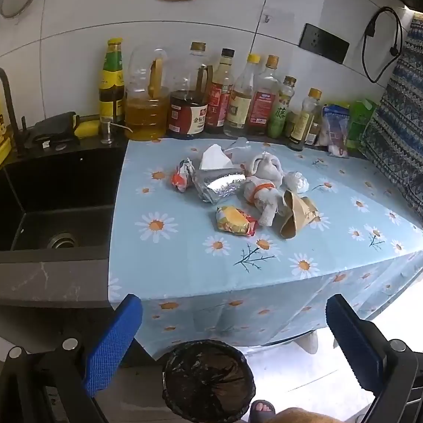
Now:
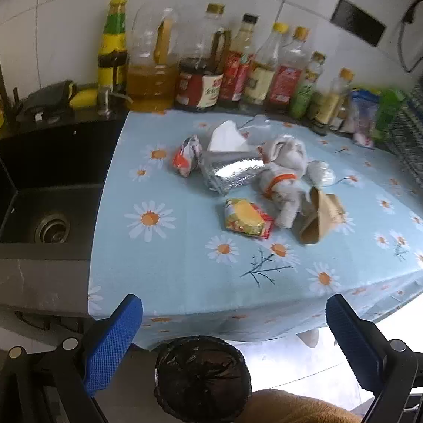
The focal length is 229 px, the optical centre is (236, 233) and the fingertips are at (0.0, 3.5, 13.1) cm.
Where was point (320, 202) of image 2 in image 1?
[293, 202]
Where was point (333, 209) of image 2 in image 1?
[306, 207]
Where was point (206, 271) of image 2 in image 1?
[204, 262]
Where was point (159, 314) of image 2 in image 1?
[168, 297]
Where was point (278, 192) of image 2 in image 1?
[259, 198]
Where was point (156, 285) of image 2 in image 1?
[165, 275]
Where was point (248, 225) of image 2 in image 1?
[236, 226]
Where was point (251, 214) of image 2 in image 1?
[238, 217]
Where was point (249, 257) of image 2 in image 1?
[239, 251]
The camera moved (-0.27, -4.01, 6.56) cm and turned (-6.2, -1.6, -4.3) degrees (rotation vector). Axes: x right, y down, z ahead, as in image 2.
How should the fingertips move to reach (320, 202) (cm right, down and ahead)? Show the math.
Same point in image 1: (293, 202)
Lens distortion: small
Without the rotation = (293, 202) rotated by (6.2, 1.6, 4.3) degrees = (304, 181)
Disparity in y = 181 - 202 = -21 px
Pixels from centre = 181 - 233 = -52 px
Depth = (focal length · move down - pixels from centre · move ahead) / disparity = (229 · (-4.01) - (-52) · 6.56) / (-21) = (-918.29 - (-341.12)) / (-21) = -577.17 / (-21) = 27.5 cm
Right of the camera ≈ 10.7 cm
Down from the camera ≈ -4.0 cm
From the fingertips = (right, down, depth) - fingertips = (10.7, -4.0, 27.5) - (0.0, 3.5, 13.1) = (10.7, -7.5, 14.4) cm
If I closed now, would that point be between the fingertips? no
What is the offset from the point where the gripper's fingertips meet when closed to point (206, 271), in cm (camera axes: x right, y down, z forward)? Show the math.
Same point in image 1: (204, 262)
Lens distortion: small
Without the rotation = (204, 262) rotated by (6.2, 1.6, 4.3) degrees = (210, 235)
Disparity in y = 235 - 271 = -36 px
Pixels from centre = 235 - 233 = 2 px
Depth = (focal length · move down - pixels from centre · move ahead) / disparity = (229 · (-4.01) - 2 · 6.56) / (-36) = (-918.29 - 13.12) / (-36) = -931.41 / (-36) = 25.9 cm
Right of the camera = (x - centre x) · depth / focal length = (206 - 236) · 25.9 / 229 = -3.4 cm
Down from the camera = (y - centre y) · depth / focal length = (271 - 233) · 25.9 / 229 = 4.3 cm
From the fingertips = (right, down, depth) - fingertips = (-3.4, 4.3, 25.9) - (0.0, 3.5, 13.1) = (-3.4, 0.8, 12.8) cm
If I closed now, would that point be between the fingertips? no
